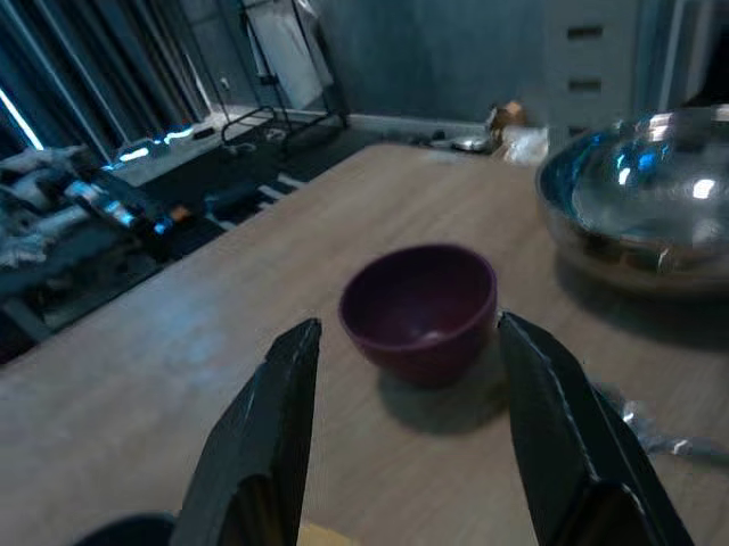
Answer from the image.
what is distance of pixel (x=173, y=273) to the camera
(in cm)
Its depth is about 51.0 cm.
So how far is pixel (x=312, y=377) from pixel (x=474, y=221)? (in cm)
I get 34.9 cm.
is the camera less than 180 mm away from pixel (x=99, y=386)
no
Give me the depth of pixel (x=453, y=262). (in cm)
It's roughly 30.9 cm from the lens.
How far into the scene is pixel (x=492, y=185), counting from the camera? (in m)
It's roughly 0.468 m from the lens.
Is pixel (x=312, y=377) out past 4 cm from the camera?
yes
